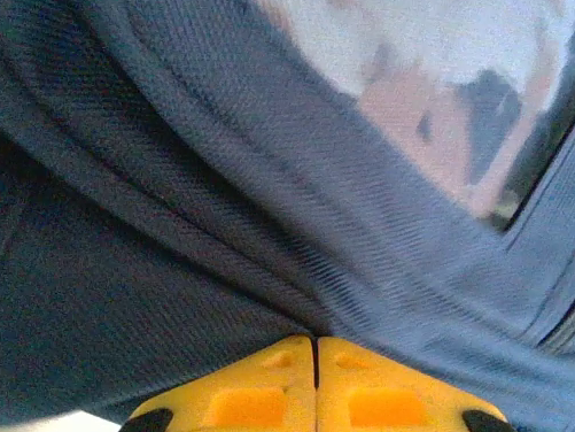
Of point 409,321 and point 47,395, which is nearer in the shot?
point 47,395

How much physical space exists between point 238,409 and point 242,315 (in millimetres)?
20

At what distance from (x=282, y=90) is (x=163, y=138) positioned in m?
0.024

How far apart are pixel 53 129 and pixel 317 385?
6.1cm

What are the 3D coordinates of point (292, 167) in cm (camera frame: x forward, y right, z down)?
(8.8, 0.1, -0.9)

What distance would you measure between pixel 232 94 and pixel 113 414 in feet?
0.218

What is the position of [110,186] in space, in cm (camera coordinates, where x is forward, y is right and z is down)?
(8.2, -3.1, -0.5)

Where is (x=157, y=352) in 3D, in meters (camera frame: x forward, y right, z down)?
(0.087, -0.024, 0.025)

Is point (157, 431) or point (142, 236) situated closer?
point (157, 431)

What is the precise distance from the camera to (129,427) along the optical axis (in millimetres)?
62

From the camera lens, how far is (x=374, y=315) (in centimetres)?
10.3

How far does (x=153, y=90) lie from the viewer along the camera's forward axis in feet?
0.254

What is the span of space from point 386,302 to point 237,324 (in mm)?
35

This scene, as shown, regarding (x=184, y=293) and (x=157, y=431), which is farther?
(x=184, y=293)

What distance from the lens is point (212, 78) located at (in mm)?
80

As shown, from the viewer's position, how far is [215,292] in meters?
0.091

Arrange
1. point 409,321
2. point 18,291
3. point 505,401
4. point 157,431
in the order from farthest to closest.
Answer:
point 505,401, point 409,321, point 18,291, point 157,431

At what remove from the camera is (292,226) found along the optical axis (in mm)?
91

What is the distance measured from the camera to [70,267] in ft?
0.284

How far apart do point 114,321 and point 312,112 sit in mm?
55

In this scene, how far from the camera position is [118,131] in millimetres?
80

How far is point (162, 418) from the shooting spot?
0.064m

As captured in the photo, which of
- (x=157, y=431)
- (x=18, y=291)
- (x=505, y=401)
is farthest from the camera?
(x=505, y=401)
